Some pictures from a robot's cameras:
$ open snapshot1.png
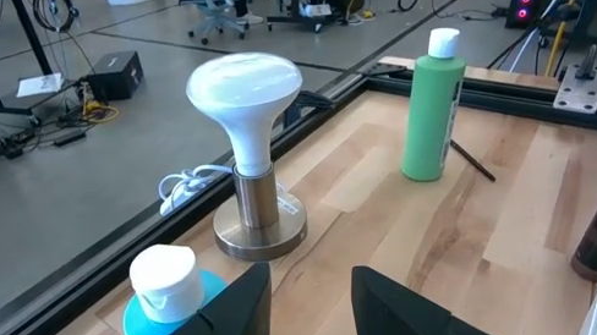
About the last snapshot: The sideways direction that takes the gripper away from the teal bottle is left.
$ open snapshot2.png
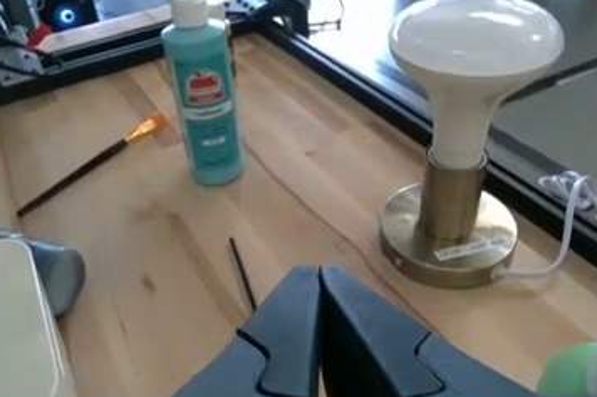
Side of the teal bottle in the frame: left.
